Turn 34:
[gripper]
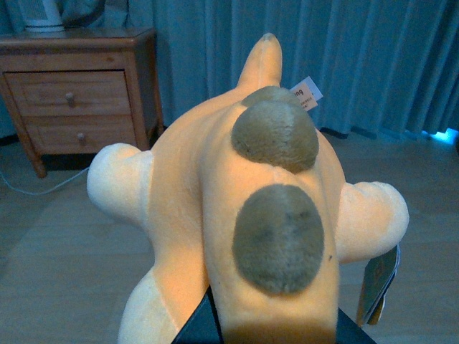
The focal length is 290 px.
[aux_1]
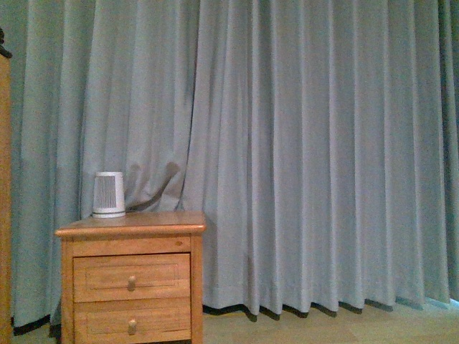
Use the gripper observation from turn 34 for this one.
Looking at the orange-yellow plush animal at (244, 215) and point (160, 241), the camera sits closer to the orange-yellow plush animal at (244, 215).
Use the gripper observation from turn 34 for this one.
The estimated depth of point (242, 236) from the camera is 2.5 in.
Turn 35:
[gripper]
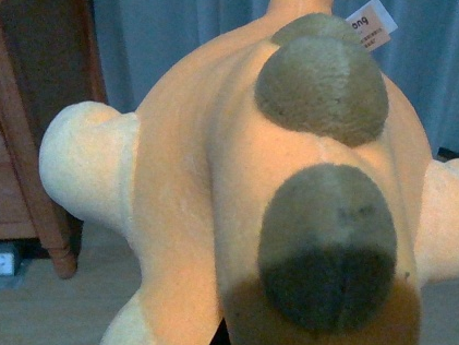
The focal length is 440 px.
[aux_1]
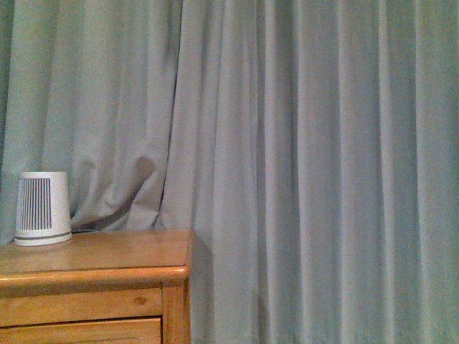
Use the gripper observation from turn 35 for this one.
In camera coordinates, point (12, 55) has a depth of 21.8 in.
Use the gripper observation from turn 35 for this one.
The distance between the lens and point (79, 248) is 34.6 in.
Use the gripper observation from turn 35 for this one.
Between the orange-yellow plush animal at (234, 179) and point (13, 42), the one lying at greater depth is point (13, 42).
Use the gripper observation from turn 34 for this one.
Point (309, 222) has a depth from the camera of 2.4 in.
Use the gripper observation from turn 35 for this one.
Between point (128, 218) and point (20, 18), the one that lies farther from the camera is point (20, 18).
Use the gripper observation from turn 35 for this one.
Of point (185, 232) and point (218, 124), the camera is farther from point (185, 232).
